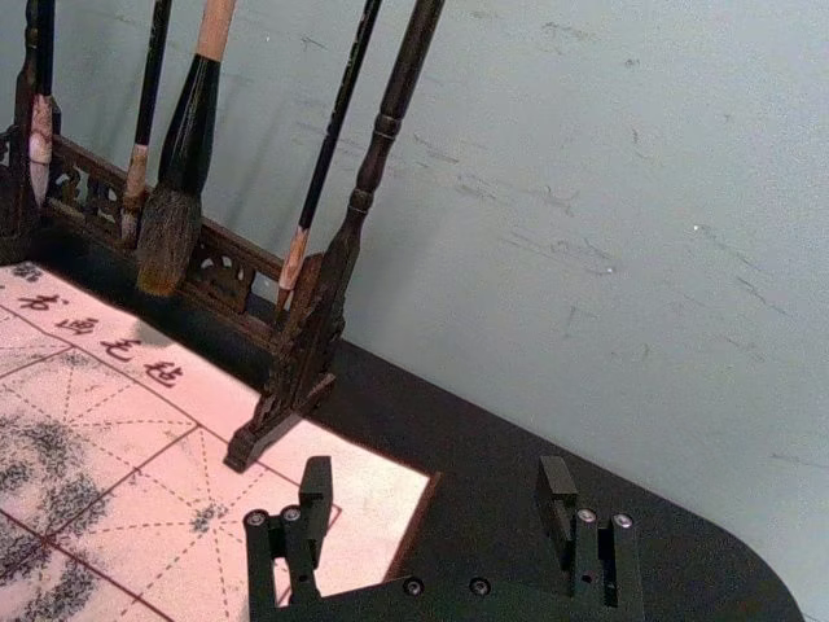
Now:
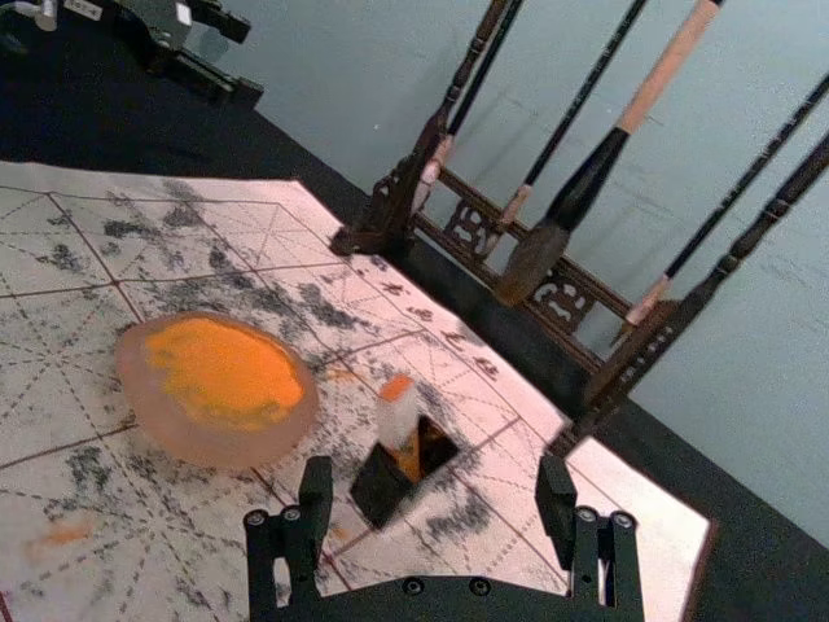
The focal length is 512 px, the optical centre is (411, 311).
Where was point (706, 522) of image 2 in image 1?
[426, 480]
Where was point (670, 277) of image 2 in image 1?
[305, 229]
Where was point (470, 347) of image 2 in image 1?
[145, 352]
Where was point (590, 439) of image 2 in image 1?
[301, 421]
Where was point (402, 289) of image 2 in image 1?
[56, 300]
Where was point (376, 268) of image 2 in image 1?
[20, 281]
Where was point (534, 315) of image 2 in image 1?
[200, 300]
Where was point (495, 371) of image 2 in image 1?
[176, 374]
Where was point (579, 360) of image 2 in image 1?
[256, 342]
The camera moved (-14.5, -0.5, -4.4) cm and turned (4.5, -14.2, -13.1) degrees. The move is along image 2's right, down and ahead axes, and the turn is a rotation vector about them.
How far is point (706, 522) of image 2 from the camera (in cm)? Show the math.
Same point in image 1: (426, 480)
Lens distortion: small
Corrected for the turn = (426, 480) rotated by (-4.5, 14.2, 13.1) degrees = (511, 545)
Disparity in x = 511 - 706 = -195 px
Pixels from centre = 511 - 411 = 100 px
Depth = (focal length * move right - pixels from centre * move ahead) / disparity = (512 * (-14.5) - 100 * (-4.4)) / (-195) = (-7424 - (-440)) / (-195) = -6984 / (-195) = 35.8 cm
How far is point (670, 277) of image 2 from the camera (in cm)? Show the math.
Same point in image 1: (305, 229)
Lens distortion: small
Corrected for the turn = (305, 229) rotated by (-4.5, 14.2, 13.1) degrees = (449, 264)
Disparity in x = 449 - 670 = -221 px
Pixels from centre = 449 - 411 = 38 px
Depth = (focal length * move right - pixels from centre * move ahead) / disparity = (512 * (-14.5) - 38 * (-4.4)) / (-221) = (-7424 - (-167.2)) / (-221) = -7256.8 / (-221) = 32.8 cm
